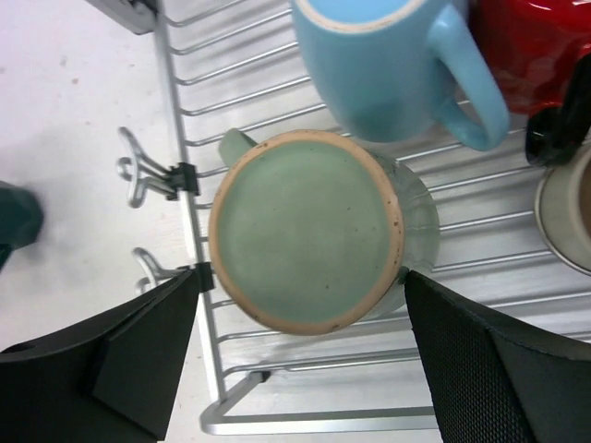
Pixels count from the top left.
- From where the camera stands, is pixel (437, 368) or pixel (516, 325) closer?
- Pixel (516, 325).
- Guess how far pixel (301, 299) is from the lens.
- 0.136 m.
- Guess how far pixel (29, 317) is from the lens.
- 0.377 m.
- Estimate the camera's range to pixel (563, 90).
- 0.166 m.
- What's the straight distance from pixel (301, 299) over to pixel (563, 90)?
- 0.154 m.
- Which has the larger depth value, pixel (465, 253) or pixel (47, 177)?
- Pixel (47, 177).
- For the log: distance between pixel (465, 253) and pixel (47, 177)?
- 0.402 m.
